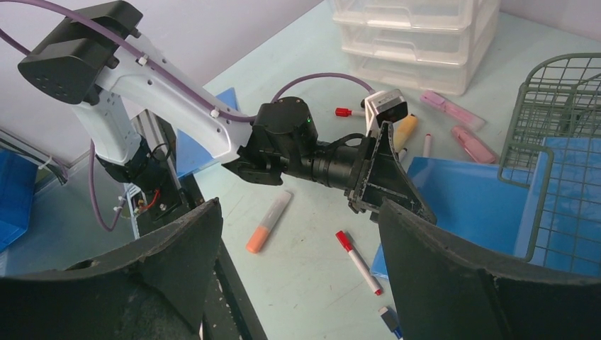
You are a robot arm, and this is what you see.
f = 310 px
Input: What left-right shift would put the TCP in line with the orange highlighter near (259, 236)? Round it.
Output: left 7 cm
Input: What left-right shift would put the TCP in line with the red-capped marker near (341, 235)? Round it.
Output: right 6 cm
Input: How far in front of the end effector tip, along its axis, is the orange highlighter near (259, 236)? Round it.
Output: approx. 15 cm
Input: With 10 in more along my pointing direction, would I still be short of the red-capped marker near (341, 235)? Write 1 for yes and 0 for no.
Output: 0
